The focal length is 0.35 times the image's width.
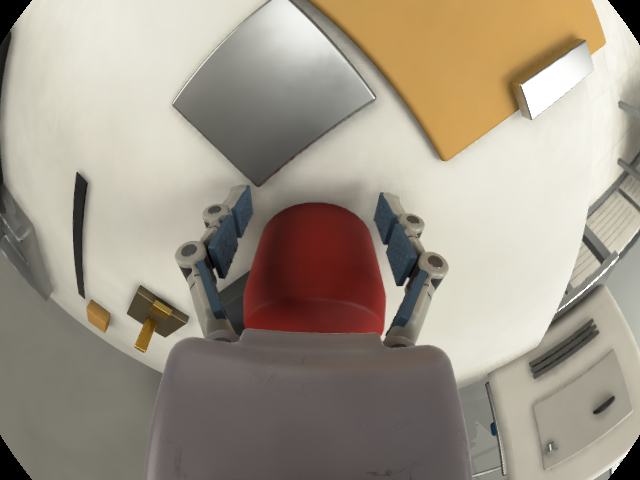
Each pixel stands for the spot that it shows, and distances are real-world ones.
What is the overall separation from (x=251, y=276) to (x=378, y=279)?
79 mm

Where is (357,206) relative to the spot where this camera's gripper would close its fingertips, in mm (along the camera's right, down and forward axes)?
(32, -7, 30)

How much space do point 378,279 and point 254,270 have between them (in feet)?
0.253

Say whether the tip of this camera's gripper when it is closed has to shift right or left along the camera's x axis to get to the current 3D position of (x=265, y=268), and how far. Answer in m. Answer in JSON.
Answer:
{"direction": "left", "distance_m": 0.028}

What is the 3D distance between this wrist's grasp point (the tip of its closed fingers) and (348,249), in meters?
0.032

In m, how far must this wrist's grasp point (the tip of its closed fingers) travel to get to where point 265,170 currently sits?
0.042

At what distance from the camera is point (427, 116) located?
0.115 metres

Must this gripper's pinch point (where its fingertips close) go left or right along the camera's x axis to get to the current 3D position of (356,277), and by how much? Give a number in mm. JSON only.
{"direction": "right", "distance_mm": 23}

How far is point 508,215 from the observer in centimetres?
16.8

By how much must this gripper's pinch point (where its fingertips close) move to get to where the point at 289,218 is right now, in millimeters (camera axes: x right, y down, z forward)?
(-18, 4, 17)

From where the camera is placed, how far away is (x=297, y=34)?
86mm

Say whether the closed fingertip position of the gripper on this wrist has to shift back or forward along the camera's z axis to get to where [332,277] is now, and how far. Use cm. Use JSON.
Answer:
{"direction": "back", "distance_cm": 2.4}

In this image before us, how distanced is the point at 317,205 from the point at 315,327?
0.086 m

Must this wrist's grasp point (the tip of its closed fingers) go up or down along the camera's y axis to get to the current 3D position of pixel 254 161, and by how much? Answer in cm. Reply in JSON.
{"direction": "up", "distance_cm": 3.3}

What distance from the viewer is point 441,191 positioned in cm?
15.7

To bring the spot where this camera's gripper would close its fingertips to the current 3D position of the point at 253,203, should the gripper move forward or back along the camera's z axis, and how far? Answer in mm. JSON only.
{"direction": "forward", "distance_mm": 28}

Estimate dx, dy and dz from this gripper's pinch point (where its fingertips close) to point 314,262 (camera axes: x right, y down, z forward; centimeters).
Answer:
(0.1, 3.1, -1.9)

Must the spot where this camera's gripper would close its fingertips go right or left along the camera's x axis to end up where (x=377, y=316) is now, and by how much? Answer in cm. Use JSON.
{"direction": "right", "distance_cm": 3.6}

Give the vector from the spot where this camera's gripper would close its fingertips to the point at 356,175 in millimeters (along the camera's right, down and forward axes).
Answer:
(29, -27, 13)

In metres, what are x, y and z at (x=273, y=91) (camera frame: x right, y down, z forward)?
(-0.027, -0.085, 0.108)
